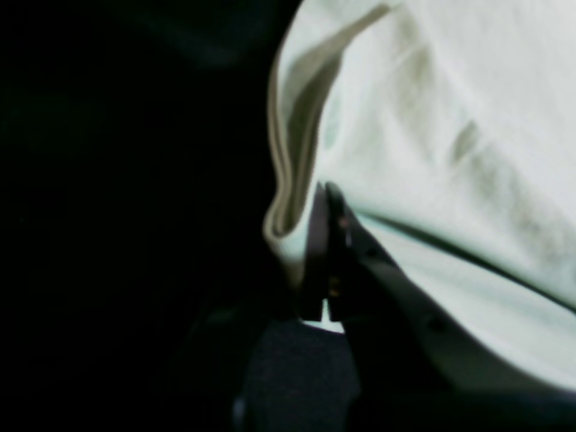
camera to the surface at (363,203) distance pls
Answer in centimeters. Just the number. 13.1
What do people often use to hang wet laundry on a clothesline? Clothespins
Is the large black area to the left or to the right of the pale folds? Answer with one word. Left
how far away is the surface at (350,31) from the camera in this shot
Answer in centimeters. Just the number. 14.0
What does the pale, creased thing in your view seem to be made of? Soft fabric
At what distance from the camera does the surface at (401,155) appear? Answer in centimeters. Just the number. 13.6
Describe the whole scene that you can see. A pale, whitish piece of cloth with folds and creases fills much of the right side of the view. The left side and the bottom are very dark, and dark shapes overlap the cloth near the middle. The picture is rather blurry.
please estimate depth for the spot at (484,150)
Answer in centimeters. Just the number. 14.4
